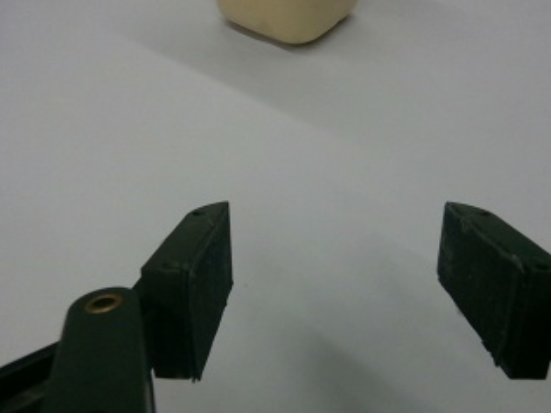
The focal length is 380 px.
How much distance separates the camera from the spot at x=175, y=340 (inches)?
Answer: 2.8 inches
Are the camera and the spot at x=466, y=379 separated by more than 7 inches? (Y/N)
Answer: N
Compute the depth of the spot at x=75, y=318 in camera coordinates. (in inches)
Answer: 2.6 inches
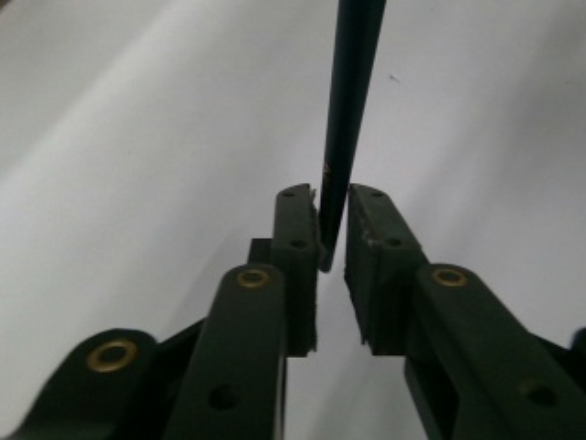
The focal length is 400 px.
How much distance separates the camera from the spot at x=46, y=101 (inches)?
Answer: 5.9 inches
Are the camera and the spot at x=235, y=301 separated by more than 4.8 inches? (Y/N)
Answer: N
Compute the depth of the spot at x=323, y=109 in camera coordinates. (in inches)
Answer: 6.2 inches
